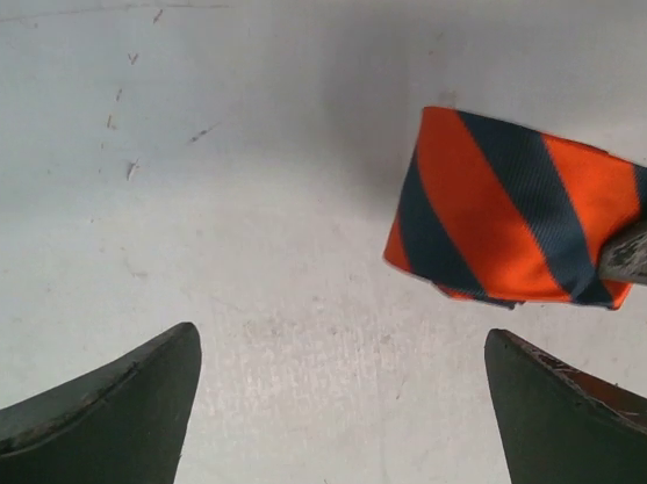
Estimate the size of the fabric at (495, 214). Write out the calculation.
True size ≈ 7.5 cm
Endpoints: (402, 188), (603, 244)
Size in the image = sqrt((603 - 402)^2 + (244 - 188)^2) = 209 px
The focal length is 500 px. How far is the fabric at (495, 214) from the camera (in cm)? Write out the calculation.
Depth = focal length * true size / size in the image = 500 * 7.5 / 209 = 17.9 cm
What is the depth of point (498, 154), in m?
0.169
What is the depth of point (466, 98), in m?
0.253
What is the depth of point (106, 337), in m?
0.217
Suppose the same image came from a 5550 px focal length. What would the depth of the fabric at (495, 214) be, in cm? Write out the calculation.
Depth = focal length * true size / size in the image = 5550 * 7.5 / 209 = 199.2 cm
